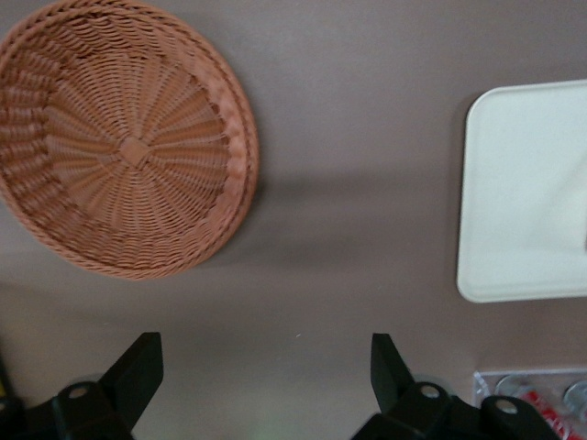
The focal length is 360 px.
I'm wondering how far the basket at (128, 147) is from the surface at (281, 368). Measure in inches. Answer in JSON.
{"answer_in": 14.3}
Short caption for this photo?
Tabletop seen past a robot gripper
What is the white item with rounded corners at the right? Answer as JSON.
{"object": "tray"}
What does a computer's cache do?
It keeps often-used data close at hand so it can be fetched faster.
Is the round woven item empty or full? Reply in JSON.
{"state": "empty"}
